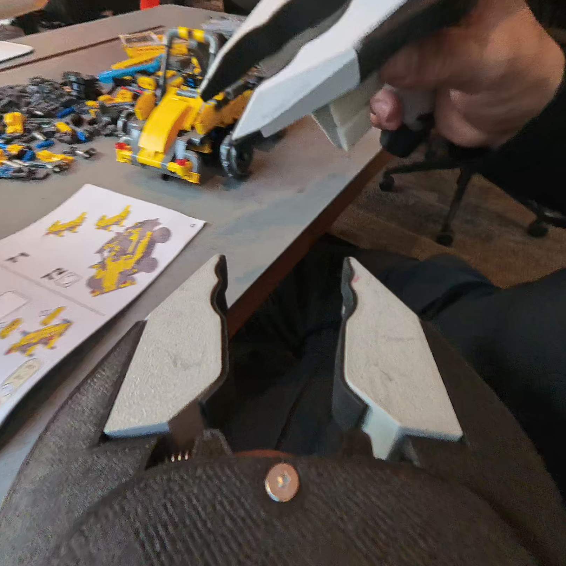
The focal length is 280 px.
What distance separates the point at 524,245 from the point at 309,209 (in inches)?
50.76

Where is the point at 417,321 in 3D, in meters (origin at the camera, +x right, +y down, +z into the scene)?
(0.043, 0.012, 0.090)

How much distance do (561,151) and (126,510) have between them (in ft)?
0.938

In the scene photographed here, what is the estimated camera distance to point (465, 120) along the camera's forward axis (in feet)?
0.591

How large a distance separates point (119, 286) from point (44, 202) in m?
0.137

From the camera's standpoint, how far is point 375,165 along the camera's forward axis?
298 mm

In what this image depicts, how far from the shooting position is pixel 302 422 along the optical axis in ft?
0.750

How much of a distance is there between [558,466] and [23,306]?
26.3cm

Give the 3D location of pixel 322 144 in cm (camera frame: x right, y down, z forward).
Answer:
(4.3, -14.8, 30.2)

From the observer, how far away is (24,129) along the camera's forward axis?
32.0 cm

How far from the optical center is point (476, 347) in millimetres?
142

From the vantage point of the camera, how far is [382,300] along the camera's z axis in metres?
0.099

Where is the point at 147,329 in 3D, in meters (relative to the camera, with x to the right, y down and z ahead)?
(-0.042, 0.014, 0.088)

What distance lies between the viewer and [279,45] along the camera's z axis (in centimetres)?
15.7

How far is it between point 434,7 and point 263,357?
1.104 ft

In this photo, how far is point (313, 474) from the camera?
0.051 m

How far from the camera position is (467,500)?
48 millimetres

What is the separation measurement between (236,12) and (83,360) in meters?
0.986
